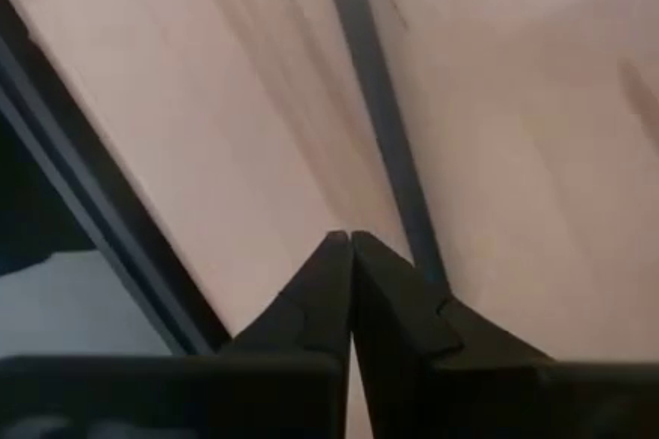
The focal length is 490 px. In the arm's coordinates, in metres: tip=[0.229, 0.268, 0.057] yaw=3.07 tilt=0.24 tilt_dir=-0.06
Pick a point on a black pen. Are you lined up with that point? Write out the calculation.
Black pen: at (378, 101)
Going straight down, the gripper lands at: (380, 155)
Gap right in the image ≈ -0.001 m
Gap up in the image ≈ 0.019 m
Image right, in the arm's axes = (cos(yaw), sin(yaw)) = (cos(3.07), sin(3.07)) = (-0.997, 0.072)
Image up, in the arm's axes = (-sin(yaw), cos(yaw)) = (-0.072, -0.997)
Move = gap right × image right + gap up × image up = -0.001 × (-0.997, 0.072) + 0.019 × (-0.072, -0.997) = (0.000, -0.019) m
Goal = tip + move = (0.229, 0.268) + (0.000, -0.019) = (0.229, 0.249) m
Distance to move = √(0.000² + (-0.019)²) = 0.019 m
Lined up (within 0.02 m)? 0.019 < 0.02, so yes
